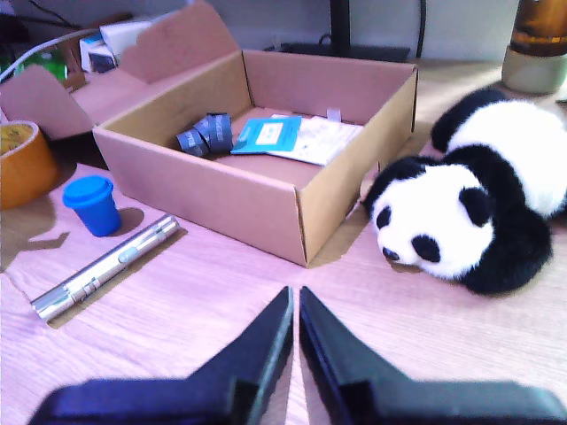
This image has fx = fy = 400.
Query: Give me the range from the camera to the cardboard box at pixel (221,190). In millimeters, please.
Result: About 278 millimeters.
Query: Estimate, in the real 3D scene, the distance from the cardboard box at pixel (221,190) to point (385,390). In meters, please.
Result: About 0.233 meters.
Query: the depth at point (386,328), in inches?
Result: About 9.3 inches.
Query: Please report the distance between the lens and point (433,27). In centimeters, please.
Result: About 54.4 centimeters.
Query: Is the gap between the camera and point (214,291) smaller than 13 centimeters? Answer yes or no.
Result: No.
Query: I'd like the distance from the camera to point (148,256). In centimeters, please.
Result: About 30.8 centimeters.
